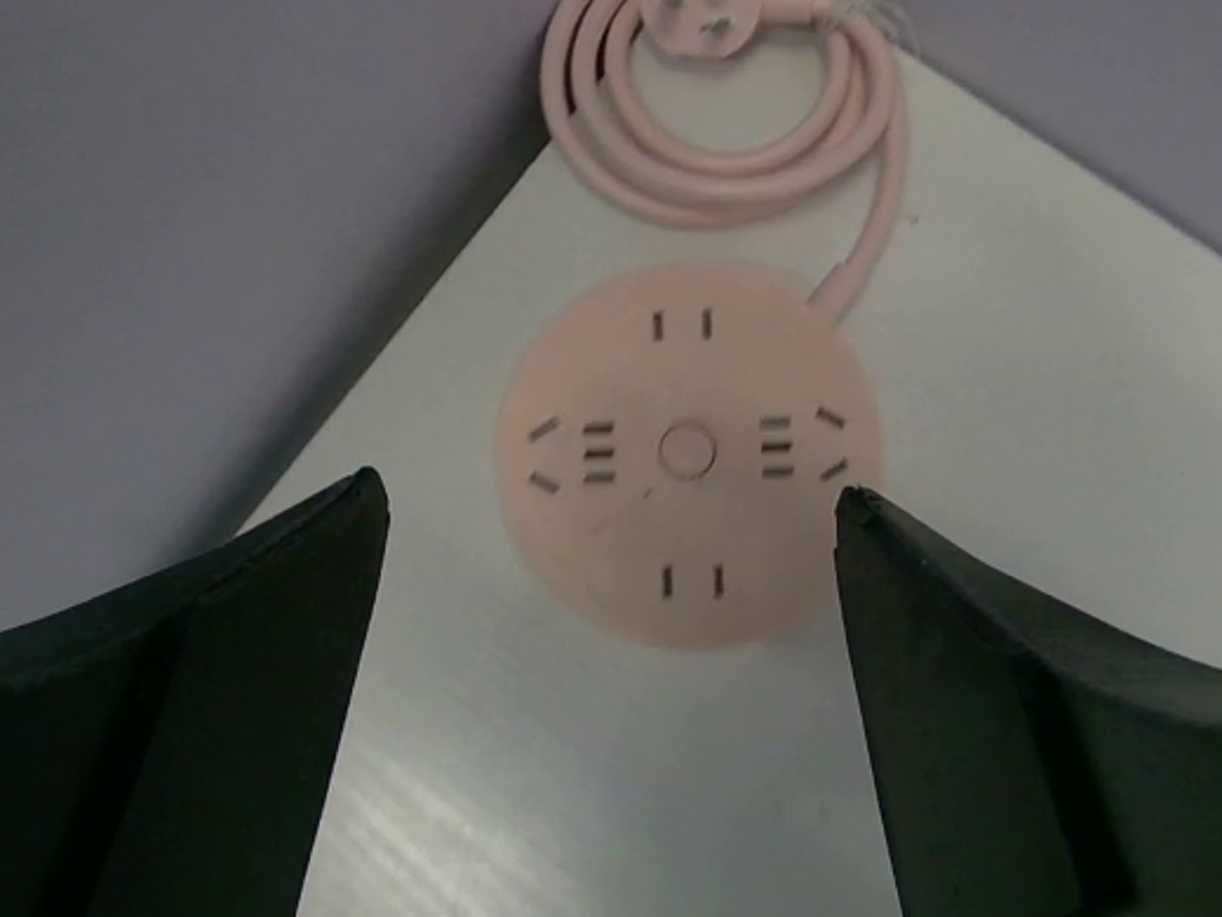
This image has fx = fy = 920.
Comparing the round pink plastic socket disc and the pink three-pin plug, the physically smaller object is the pink three-pin plug.
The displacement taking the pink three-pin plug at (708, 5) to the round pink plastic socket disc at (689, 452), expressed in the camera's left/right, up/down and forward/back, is 6 mm left, 128 mm down and 20 mm back.
